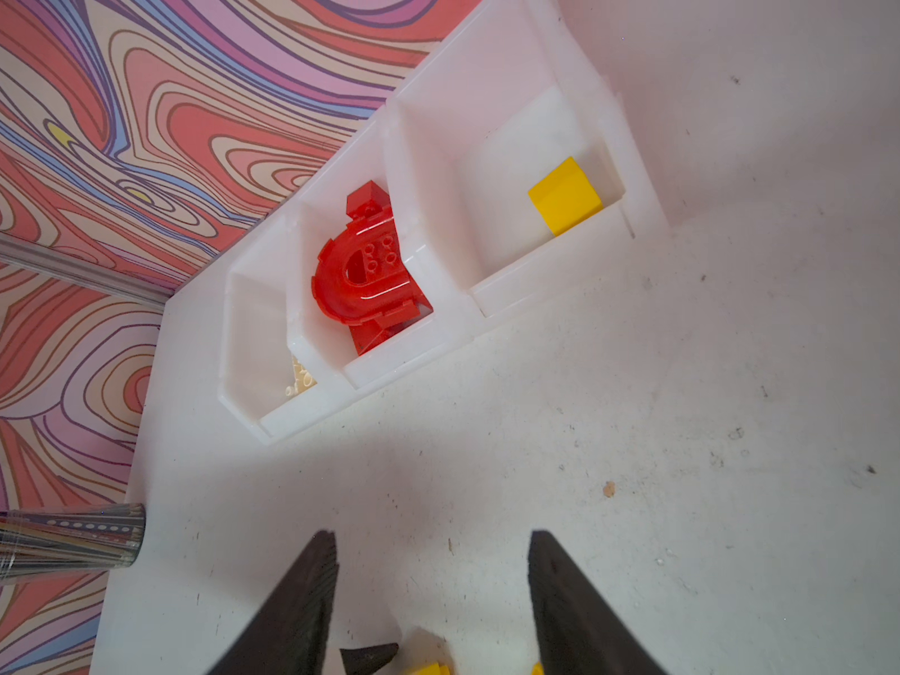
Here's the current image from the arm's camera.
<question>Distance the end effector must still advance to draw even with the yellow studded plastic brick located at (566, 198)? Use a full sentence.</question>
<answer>The forward offset of the yellow studded plastic brick located at (566, 198) from the gripper's fingertips along the approach axis is 17.9 centimeters.</answer>
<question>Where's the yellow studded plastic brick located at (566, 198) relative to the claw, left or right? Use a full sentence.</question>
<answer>In the photo, the yellow studded plastic brick located at (566, 198) is found to the right of the gripper.</answer>
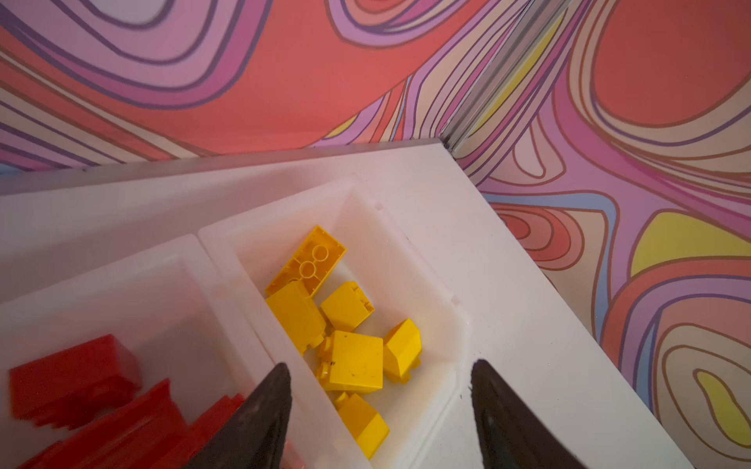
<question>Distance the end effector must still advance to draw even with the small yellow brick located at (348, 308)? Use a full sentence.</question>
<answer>The forward offset of the small yellow brick located at (348, 308) from the gripper's fingertips along the approach axis is 10.5 centimeters.</answer>
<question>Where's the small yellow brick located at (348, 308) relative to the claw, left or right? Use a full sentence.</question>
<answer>In the photo, the small yellow brick located at (348, 308) is found to the left of the gripper.</answer>
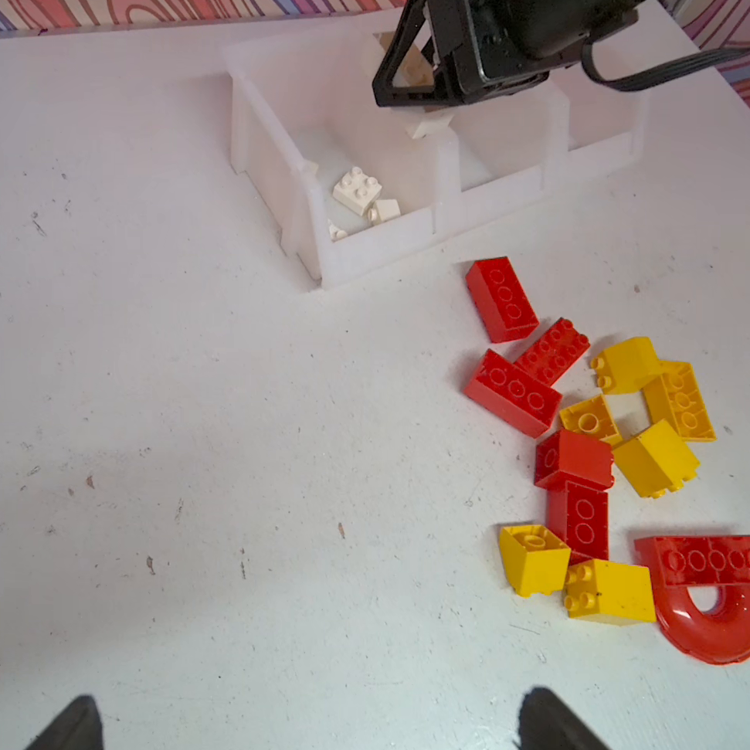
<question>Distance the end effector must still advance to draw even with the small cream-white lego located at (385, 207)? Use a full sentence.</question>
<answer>The forward offset of the small cream-white lego located at (385, 207) from the gripper's fingertips along the approach axis is 40.5 centimeters.</answer>
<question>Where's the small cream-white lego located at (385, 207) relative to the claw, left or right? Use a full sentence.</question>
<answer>In the photo, the small cream-white lego located at (385, 207) is found to the right of the gripper.</answer>
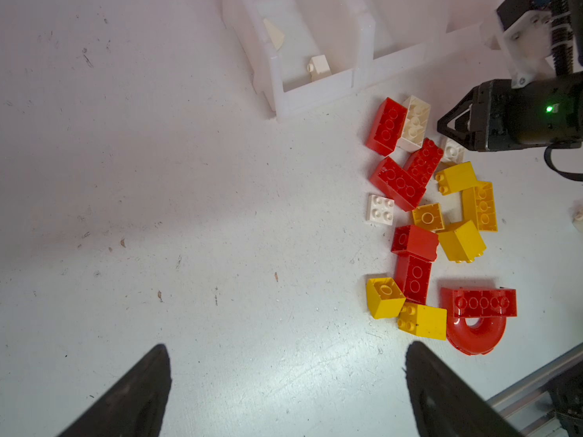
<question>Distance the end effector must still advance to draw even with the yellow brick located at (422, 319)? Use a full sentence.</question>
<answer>The forward offset of the yellow brick located at (422, 319) from the gripper's fingertips along the approach axis is 15.1 centimeters.</answer>
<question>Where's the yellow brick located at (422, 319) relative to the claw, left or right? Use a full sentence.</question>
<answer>In the photo, the yellow brick located at (422, 319) is found to the right of the gripper.</answer>
